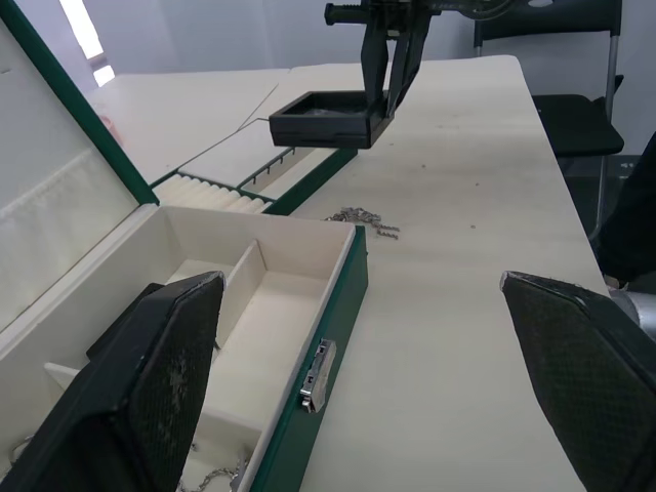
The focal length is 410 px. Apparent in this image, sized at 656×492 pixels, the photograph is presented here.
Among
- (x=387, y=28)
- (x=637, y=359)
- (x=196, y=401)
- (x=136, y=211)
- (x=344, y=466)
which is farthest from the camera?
(x=136, y=211)

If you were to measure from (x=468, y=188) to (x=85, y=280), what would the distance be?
1.088 ft

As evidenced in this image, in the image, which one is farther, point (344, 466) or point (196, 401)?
point (344, 466)

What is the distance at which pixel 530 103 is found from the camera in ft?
1.718

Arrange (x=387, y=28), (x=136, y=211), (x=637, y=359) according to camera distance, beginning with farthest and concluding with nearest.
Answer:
(x=136, y=211) > (x=387, y=28) > (x=637, y=359)

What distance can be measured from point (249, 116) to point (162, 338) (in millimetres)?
598

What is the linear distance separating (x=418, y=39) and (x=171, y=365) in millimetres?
269

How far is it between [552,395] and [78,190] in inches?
12.22

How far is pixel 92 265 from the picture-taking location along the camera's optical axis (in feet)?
0.886

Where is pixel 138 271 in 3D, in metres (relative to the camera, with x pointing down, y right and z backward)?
(0.020, -0.143, -0.298)

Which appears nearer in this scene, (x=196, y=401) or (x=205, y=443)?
(x=196, y=401)

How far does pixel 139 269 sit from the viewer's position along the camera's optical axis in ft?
0.980

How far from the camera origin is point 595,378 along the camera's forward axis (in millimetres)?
68

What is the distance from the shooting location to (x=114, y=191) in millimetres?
308

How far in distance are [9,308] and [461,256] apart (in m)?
0.310

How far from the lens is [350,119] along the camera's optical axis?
0.244m

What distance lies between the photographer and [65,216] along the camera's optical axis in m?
0.274

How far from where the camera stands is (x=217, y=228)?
0.309m

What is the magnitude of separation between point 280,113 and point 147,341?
232mm

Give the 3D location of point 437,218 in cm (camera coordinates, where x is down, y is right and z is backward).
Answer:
(-2.3, 9.5, -36.1)

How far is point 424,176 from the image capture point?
0.419 m

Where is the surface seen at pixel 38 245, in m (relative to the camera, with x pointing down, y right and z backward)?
(0.001, -0.190, -0.258)
